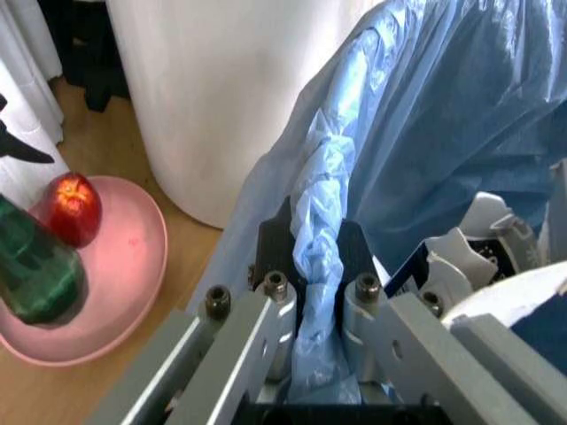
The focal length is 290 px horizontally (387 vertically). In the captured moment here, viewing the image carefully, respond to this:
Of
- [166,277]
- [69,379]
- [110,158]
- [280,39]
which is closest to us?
[280,39]

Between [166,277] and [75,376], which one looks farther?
[166,277]

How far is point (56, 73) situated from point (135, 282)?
366 mm

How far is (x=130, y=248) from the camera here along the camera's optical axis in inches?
17.05

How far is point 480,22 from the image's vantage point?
167 mm

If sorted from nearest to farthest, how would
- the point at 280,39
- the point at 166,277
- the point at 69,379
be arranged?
the point at 280,39 < the point at 69,379 < the point at 166,277

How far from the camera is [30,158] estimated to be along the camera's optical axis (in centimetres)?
27.8

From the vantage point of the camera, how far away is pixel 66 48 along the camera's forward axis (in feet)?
1.835

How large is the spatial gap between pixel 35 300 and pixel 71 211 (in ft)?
0.295

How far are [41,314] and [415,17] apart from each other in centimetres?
44.2

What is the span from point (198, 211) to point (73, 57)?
1.205 feet

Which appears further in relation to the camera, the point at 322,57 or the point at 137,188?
the point at 137,188

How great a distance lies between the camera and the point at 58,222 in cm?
36.9

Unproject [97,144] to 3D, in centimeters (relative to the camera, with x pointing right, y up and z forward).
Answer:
(-32.9, 9.2, 50.8)

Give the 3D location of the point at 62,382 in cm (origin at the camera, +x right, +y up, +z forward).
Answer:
(-27.4, -15.8, 35.5)

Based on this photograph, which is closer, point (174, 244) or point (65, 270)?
point (65, 270)

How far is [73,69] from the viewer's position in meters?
0.548

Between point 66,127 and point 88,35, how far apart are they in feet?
0.503

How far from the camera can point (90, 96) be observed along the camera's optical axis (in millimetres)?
529

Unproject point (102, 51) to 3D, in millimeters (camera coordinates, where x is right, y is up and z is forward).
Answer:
(-346, 235, 550)

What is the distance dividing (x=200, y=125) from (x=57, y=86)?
0.408m

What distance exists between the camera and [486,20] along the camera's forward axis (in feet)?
0.545

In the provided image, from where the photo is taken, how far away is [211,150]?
366mm
